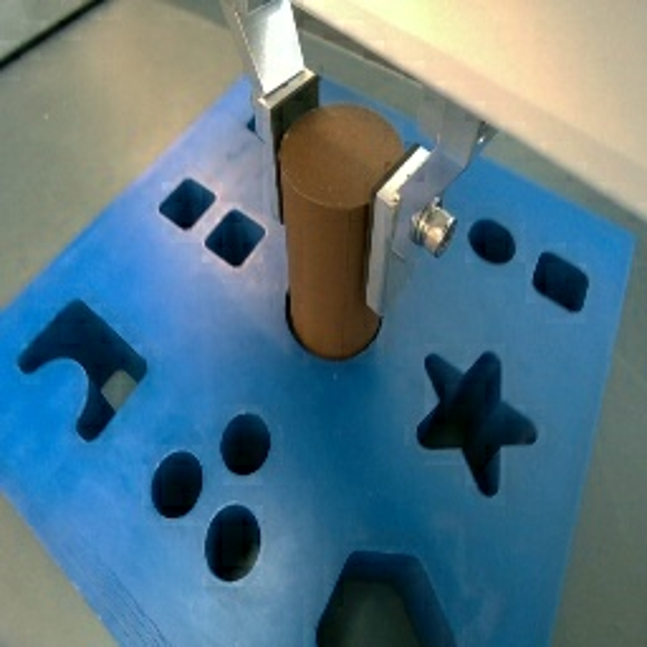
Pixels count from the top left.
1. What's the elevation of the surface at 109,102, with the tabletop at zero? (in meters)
Its height is 0.000 metres.
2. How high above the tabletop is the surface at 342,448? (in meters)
It's 0.051 metres up.
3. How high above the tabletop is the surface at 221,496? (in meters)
Its height is 0.051 metres.
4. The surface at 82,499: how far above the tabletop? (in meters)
It's 0.051 metres up.
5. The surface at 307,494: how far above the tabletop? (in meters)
Its height is 0.051 metres.
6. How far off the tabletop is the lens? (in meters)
It's 0.191 metres up.
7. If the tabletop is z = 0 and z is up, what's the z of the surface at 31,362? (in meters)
It's 0.045 metres up.
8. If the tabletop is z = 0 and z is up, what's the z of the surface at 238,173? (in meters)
It's 0.050 metres up.
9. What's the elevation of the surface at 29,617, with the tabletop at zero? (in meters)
It's 0.000 metres up.
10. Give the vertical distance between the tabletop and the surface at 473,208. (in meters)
Its height is 0.051 metres.
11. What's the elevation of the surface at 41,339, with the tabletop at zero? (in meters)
It's 0.048 metres up.
